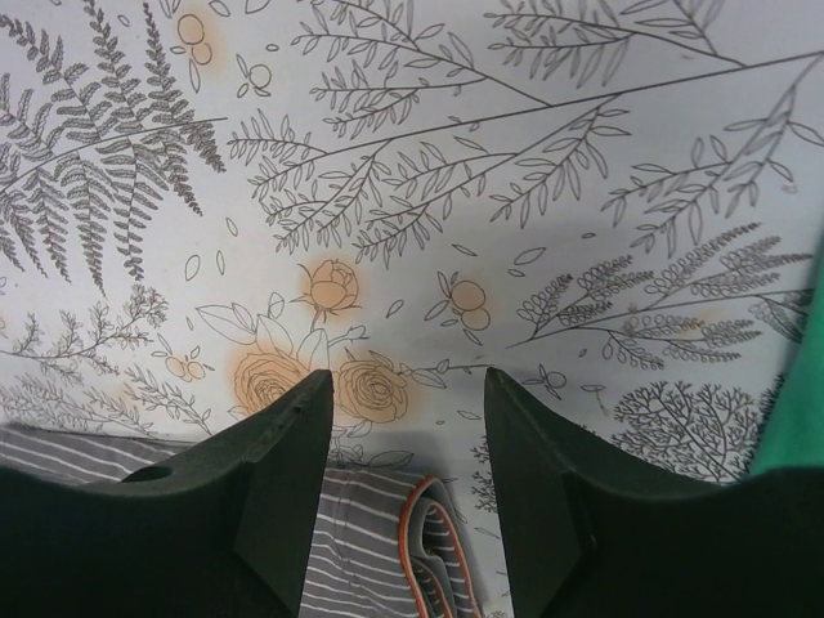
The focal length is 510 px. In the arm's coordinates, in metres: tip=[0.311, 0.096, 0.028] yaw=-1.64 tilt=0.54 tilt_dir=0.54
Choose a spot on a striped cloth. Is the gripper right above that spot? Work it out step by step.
Striped cloth: pixel (388, 559)
Going straight down, the gripper lands at: (424, 354)
Offset right in the picture ~ -0.005 m
Offset up in the picture ~ -0.072 m
Picture right, in the arm's axes = (cos(yaw), sin(yaw)) = (cos(-1.64), sin(-1.64)) = (-0.069, -0.998)
Picture up, in the arm's axes = (-sin(yaw), cos(yaw)) = (0.998, -0.069)
Move = offset right * picture right + offset up * picture up = -0.005 * (-0.069, -0.998) + (-0.072) * (0.998, -0.069) = (-0.072, 0.010) m
New position = tip + move = (0.311, 0.096) + (-0.072, 0.010) = (0.239, 0.106) m
Length of the move = sqrt((-0.072)**2 + 0.010**2) = 0.073 m
Lined up (within 0.02 m)? 0.073 >= 0.02, so no
